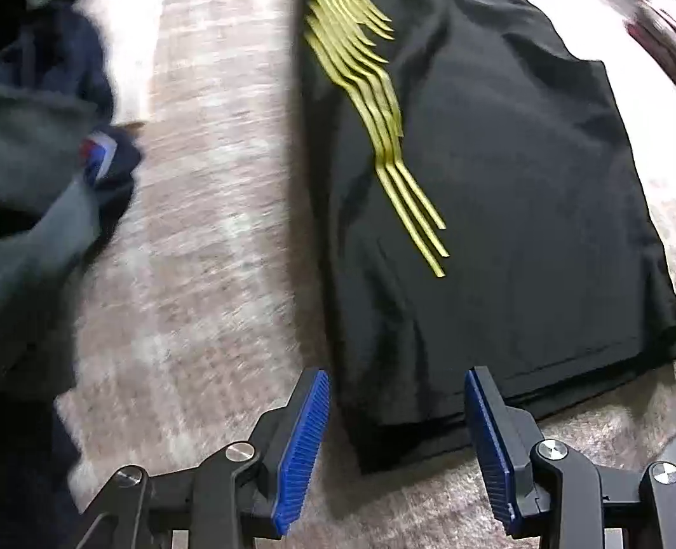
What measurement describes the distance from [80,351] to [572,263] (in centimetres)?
22.8

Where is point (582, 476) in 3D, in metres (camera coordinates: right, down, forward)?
(0.047, 0.041, 0.059)

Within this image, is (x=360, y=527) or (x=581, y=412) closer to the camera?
(x=360, y=527)

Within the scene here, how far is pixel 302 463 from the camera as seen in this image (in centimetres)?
8.6

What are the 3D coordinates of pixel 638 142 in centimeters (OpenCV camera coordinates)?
(24.2, -11.1, 23.9)

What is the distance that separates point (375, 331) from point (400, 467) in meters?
0.05

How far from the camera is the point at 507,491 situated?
0.06 metres

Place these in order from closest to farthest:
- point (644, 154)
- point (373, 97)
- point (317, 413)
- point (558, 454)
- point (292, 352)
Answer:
1. point (558, 454)
2. point (317, 413)
3. point (292, 352)
4. point (373, 97)
5. point (644, 154)

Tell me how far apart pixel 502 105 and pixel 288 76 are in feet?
0.41

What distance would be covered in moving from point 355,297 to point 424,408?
49 millimetres

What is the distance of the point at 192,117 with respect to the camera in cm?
17.4

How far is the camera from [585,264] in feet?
0.58

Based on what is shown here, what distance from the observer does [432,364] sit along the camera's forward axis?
0.14 meters

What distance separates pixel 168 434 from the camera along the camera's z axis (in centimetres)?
12.5

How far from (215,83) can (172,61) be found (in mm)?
36

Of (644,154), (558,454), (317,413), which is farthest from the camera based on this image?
(644,154)

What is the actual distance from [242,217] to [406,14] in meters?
0.19

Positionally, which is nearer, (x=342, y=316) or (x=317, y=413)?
(x=317, y=413)

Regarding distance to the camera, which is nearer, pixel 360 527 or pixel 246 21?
pixel 360 527

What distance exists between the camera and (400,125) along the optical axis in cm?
18.3

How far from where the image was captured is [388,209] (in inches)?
6.55

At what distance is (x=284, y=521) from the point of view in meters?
0.07

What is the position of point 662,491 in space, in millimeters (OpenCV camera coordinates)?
(61, 44, 48)
